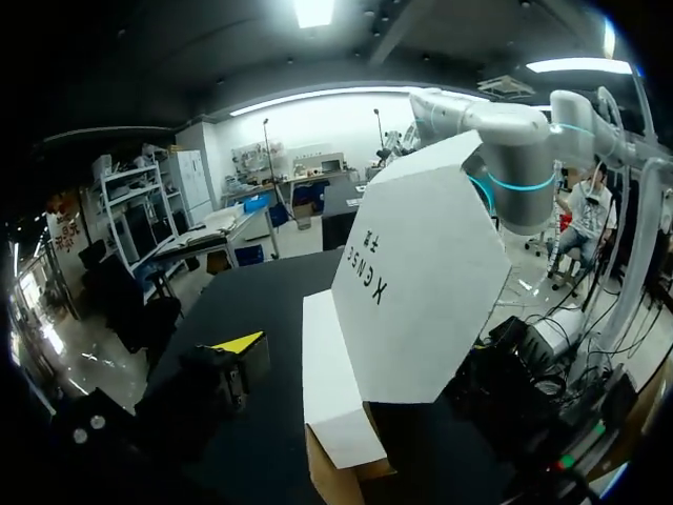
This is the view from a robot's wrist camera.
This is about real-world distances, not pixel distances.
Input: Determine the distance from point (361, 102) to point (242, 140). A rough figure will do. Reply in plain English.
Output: Straight-line distance, point (361, 102) to point (242, 140): 2.7 meters.
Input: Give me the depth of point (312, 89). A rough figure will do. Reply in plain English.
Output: Point (312, 89) lies at roughly 3.3 meters from the camera.
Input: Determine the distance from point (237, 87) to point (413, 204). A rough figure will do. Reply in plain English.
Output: As the crow flies, point (237, 87) to point (413, 204) is 4.9 meters.
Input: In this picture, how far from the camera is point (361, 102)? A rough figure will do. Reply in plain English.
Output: The depth of point (361, 102) is 3.8 meters.
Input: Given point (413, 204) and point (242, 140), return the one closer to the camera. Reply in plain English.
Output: Out of point (413, 204) and point (242, 140), closest to the camera is point (413, 204).
